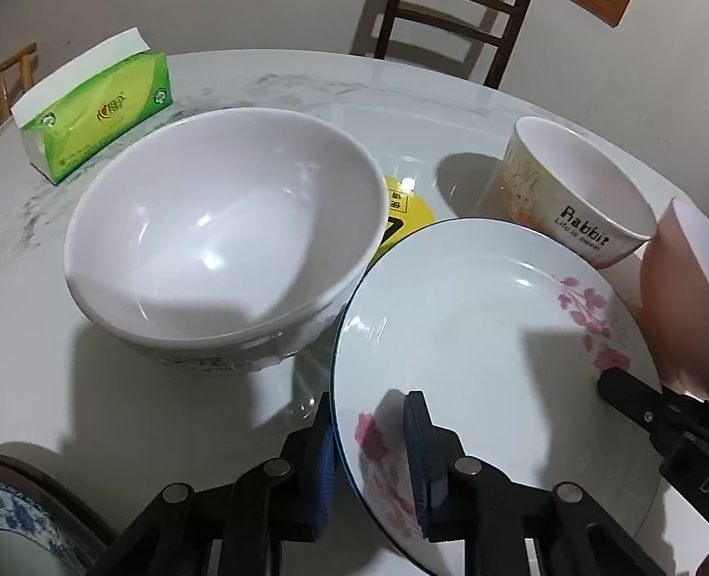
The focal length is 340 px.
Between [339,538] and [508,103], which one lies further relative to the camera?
[508,103]

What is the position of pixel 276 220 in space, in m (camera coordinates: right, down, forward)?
(-0.038, -0.033, 0.159)

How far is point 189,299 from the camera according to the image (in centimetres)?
13.8

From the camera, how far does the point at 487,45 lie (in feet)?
2.508

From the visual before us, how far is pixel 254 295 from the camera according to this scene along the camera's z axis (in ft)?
0.490

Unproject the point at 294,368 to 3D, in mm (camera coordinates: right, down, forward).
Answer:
(-25, 33, 136)

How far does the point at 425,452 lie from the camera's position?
8.1cm

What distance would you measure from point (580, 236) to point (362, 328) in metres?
0.128

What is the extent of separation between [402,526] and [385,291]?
0.287 feet

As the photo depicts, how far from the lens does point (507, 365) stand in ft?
0.476

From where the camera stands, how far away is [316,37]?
77.0cm

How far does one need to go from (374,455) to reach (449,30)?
3.065ft

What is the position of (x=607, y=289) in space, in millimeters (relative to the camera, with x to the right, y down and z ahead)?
(141, -2, 152)

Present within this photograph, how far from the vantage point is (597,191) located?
0.673ft

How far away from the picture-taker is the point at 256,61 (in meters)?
0.331

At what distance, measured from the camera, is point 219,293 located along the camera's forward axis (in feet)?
0.476

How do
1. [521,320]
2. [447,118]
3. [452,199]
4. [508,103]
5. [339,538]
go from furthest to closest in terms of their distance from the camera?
[508,103], [447,118], [452,199], [521,320], [339,538]

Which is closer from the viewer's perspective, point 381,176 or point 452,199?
point 381,176

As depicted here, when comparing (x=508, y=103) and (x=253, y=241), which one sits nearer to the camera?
(x=253, y=241)

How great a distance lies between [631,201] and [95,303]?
29.9cm

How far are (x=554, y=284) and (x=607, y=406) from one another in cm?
7.5

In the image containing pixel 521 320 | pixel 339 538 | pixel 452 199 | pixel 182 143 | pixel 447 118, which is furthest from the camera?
pixel 447 118

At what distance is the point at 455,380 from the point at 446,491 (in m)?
0.073
